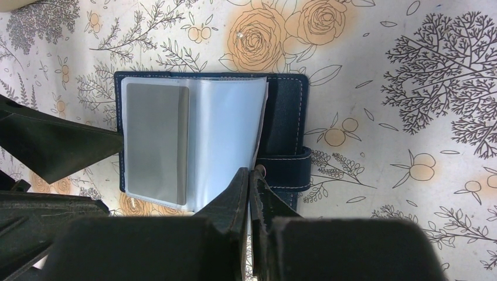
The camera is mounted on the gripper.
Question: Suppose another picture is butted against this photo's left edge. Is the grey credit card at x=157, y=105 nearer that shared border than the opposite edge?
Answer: Yes

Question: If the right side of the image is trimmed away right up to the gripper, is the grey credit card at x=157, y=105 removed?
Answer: No

